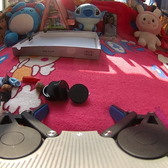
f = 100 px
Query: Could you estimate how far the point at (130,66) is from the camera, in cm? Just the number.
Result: 26.1
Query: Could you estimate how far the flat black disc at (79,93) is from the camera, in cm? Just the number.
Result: 15.8
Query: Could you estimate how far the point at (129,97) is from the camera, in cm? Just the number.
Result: 17.4
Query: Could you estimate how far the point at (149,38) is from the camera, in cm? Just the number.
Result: 40.3
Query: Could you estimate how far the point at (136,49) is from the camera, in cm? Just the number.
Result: 37.7
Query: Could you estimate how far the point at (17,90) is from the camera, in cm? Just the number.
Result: 16.2
